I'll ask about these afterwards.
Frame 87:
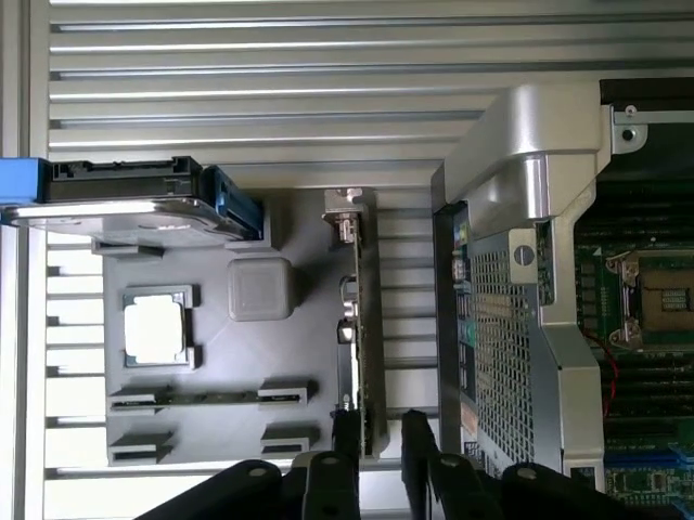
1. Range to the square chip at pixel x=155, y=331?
roughly 12.5 in
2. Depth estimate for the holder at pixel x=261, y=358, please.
roughly 13.1 in
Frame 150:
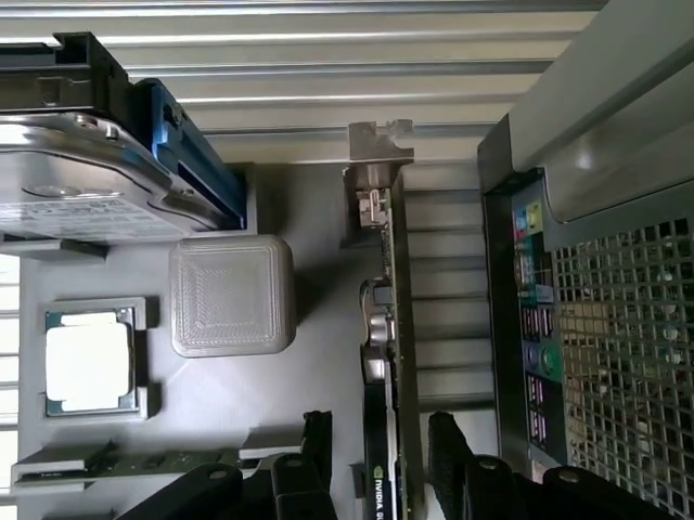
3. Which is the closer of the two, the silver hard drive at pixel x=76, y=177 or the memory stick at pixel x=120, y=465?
the silver hard drive
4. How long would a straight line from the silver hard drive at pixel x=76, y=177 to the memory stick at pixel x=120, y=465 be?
roughly 6.4 in
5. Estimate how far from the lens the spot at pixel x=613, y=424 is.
roughly 6.1 in
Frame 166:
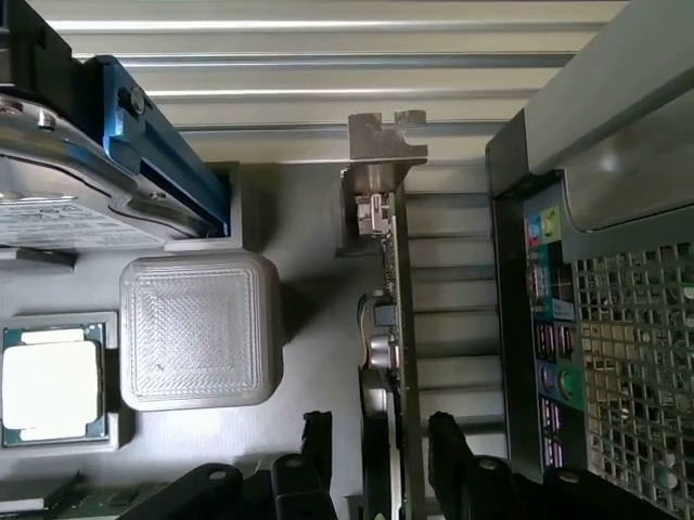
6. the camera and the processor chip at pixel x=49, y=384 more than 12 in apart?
no
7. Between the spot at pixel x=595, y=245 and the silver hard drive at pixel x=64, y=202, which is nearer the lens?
the silver hard drive at pixel x=64, y=202
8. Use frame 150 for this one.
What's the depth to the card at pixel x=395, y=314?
roughly 6.3 in
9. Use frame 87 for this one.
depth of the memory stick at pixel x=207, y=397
roughly 12.6 in
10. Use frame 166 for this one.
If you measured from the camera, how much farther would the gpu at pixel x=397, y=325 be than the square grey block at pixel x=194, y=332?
roughly 2.6 in
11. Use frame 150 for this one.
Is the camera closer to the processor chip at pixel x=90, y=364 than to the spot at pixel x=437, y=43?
yes
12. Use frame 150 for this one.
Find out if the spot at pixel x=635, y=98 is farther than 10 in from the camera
no
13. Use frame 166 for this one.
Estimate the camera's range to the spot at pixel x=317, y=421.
roughly 5.0 in
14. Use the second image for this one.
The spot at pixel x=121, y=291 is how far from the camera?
roughly 9.3 in
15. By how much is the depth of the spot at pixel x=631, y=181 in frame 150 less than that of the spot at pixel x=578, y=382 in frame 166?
1.3 in
